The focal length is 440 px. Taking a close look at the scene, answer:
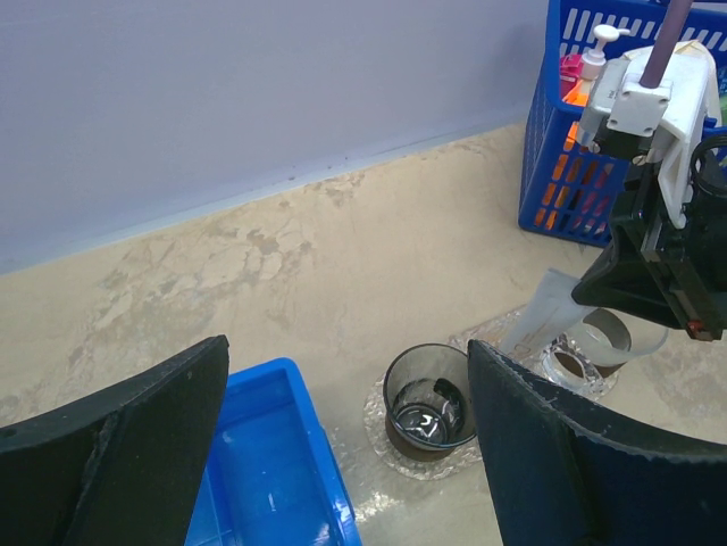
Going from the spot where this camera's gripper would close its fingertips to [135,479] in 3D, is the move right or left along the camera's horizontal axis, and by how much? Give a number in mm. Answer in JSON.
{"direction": "left", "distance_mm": 39}

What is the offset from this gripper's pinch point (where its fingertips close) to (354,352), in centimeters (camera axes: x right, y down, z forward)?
(-0.9, 5.6, 32.7)

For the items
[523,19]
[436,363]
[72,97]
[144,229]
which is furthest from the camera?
[523,19]

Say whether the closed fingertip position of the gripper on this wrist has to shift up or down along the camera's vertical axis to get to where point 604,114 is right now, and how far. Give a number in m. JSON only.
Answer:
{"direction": "up", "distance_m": 0.096}

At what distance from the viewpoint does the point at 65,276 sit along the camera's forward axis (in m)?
0.514

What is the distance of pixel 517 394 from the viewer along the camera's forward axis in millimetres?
100

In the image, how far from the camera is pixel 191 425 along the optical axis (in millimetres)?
116

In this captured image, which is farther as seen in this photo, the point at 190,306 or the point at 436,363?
the point at 190,306

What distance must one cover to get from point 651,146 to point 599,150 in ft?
0.070

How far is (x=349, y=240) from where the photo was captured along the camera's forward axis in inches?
22.25

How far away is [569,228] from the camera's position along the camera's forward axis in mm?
557

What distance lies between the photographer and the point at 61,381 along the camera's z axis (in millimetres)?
441

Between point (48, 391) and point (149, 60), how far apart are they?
35.1 cm

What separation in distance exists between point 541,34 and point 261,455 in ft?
2.254

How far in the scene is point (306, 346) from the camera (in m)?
0.477

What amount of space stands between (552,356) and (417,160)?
0.363m

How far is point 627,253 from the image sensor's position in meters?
0.251

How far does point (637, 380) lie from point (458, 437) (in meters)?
0.241

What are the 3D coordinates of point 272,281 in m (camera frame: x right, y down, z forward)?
(-0.117, 0.006, 0.524)

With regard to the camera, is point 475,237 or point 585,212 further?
point 475,237

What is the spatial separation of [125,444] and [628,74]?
9.10 inches

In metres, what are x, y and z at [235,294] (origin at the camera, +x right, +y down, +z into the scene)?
(-0.156, 0.020, 0.511)

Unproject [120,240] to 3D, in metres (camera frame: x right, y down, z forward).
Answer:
(-0.313, -0.045, 0.550)

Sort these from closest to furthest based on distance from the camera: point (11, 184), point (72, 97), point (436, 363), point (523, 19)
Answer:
point (436, 363), point (72, 97), point (11, 184), point (523, 19)

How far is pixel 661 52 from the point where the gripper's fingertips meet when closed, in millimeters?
180

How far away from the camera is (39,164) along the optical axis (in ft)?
1.577

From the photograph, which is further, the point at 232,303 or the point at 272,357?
the point at 232,303
